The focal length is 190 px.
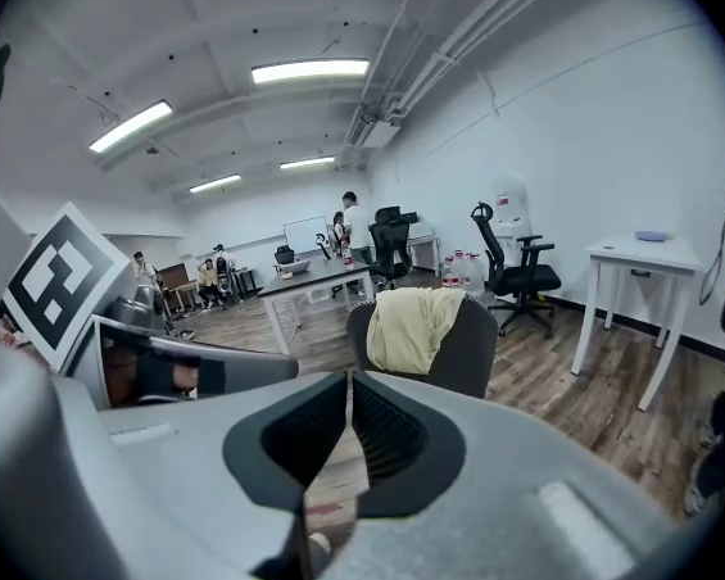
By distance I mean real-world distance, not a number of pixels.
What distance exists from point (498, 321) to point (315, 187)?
4971mm

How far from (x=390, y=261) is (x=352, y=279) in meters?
1.01

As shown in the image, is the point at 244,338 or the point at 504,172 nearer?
the point at 504,172

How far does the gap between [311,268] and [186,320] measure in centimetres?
387.1

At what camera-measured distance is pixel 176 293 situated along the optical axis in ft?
13.29

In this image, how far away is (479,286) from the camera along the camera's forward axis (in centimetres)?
219.1

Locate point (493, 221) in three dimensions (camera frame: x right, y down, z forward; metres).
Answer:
(1.510, -0.764, 1.927)

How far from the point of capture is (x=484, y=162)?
1.83m

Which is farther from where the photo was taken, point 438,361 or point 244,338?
point 244,338

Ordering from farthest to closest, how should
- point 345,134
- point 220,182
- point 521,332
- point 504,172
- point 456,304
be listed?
point 345,134 > point 220,182 > point 504,172 > point 521,332 > point 456,304

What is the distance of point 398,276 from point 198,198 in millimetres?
5549

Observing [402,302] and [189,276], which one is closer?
[402,302]

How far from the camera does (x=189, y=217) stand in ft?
12.84

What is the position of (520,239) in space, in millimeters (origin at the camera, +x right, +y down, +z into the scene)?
(1476, -449, 1506)

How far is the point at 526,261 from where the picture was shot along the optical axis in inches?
60.54

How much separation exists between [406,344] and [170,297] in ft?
21.56

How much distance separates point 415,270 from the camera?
390.2cm

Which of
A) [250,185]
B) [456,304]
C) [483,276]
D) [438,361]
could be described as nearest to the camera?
[456,304]

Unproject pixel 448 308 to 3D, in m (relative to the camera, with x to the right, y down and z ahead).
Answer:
(0.170, 0.038, 0.369)

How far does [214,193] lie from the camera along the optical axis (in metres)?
3.96

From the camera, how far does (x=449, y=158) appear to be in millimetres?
2305

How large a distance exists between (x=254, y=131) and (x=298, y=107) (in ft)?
3.24

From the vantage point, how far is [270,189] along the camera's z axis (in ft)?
14.30
